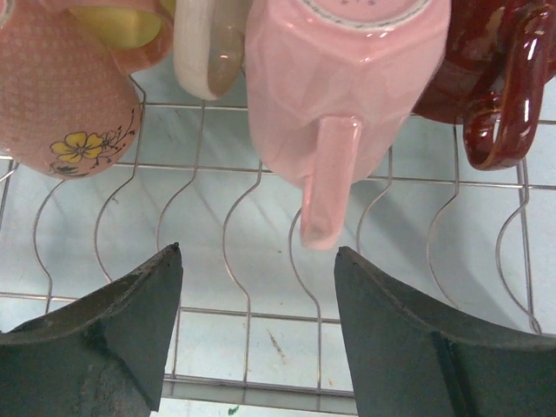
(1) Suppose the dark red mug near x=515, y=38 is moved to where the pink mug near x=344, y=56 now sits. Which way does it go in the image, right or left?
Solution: left
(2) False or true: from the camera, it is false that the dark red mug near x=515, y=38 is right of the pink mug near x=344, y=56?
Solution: false
